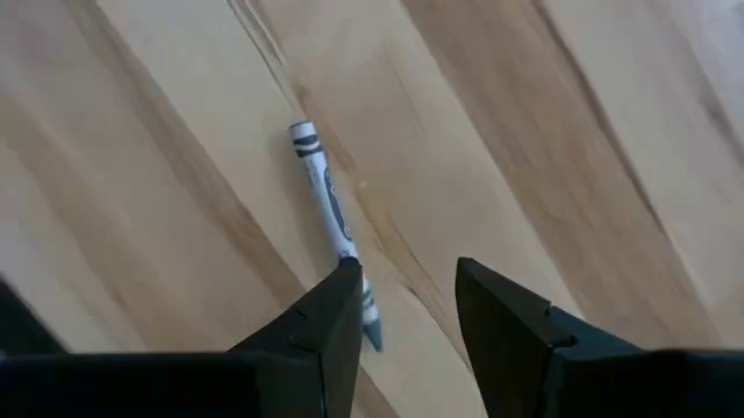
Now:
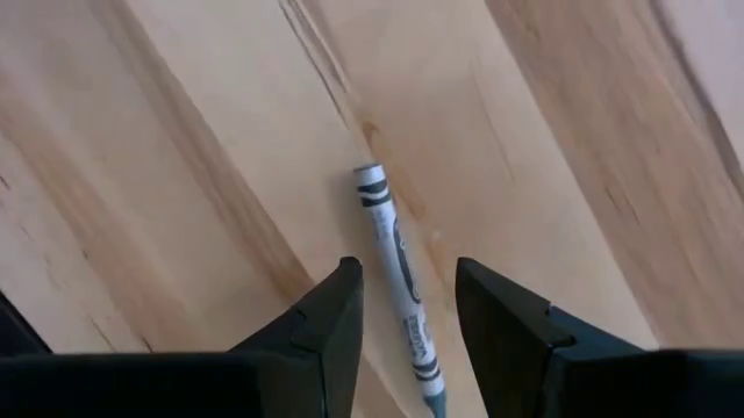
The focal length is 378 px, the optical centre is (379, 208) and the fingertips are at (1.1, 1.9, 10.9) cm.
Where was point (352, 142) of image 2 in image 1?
[288, 104]
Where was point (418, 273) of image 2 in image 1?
[349, 216]
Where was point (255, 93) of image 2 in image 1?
[204, 67]
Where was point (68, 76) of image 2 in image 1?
[45, 62]
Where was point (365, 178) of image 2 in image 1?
[299, 132]
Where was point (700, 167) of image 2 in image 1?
[577, 120]
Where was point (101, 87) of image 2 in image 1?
[74, 71]
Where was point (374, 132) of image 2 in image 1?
[306, 96]
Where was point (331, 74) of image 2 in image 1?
[269, 51]
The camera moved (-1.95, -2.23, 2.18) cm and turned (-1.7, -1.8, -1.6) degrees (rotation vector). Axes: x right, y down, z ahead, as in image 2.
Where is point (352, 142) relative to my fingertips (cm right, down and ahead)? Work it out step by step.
Same point in image 1: (288, 104)
Lens distortion: small
Corrected for the turn = (288, 104) rotated by (1.7, 1.8, 1.6) degrees = (303, 90)
Disparity in y = 90 − 142 = -52 px
Pixels from centre = 90 − 208 = -118 px
Depth = (focal length × move down − pixels from centre × move ahead) / disparity = (378 × (-2.23) − (-118) × 2.18) / (-52) = (-842.94 − (-257.24)) / (-52) = -585.7 / (-52) = 11.3 cm
Right of the camera = (x − centre x) × depth / focal length = (352 − 379) × 11.3 / 378 = -0.8 cm
Down from the camera = (y − centre y) × depth / focal length = (142 − 208) × 11.3 / 378 = -2.0 cm
From the fingertips = (right, down, depth) − fingertips = (-0.8, -2.0, 11.3) − (1.1, 1.9, 10.9) = (-1.9, -3.9, 0.4) cm
If I closed now, would that point be between the fingertips? no
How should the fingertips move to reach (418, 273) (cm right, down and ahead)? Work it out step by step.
Same point in image 1: (349, 216)
Lens distortion: small
Corrected for the turn = (349, 216) rotated by (1.7, 1.8, 1.6) degrees = (361, 204)
Disparity in y = 204 − 273 = -69 px
Pixels from centre = 204 − 208 = -4 px
Depth = (focal length × move down − pixels from centre × move ahead) / disparity = (378 × (-2.23) − (-4) × 2.18) / (-69) = (-842.94 − (-8.72)) / (-69) = -834.22 / (-69) = 12.1 cm
Right of the camera = (x − centre x) × depth / focal length = (418 − 379) × 12.1 / 378 = 1.2 cm
Down from the camera = (y − centre y) × depth / focal length = (273 − 208) × 12.1 / 378 = 2.1 cm
From the fingertips = (right, down, depth) − fingertips = (1.2, 2.1, 12.1) − (1.1, 1.9, 10.9) = (0.1, 0.2, 1.2) cm
If I closed now, would that point be between the fingertips? maybe
